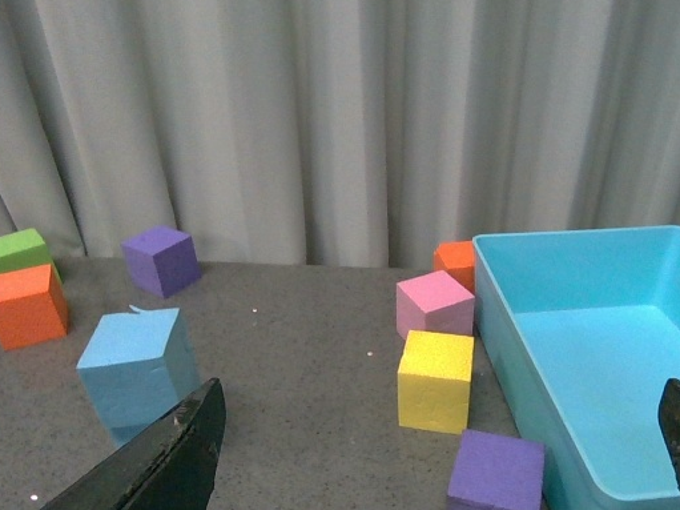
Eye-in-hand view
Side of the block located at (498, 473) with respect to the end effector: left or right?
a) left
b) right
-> b
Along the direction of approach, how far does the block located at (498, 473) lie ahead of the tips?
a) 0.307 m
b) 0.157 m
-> b
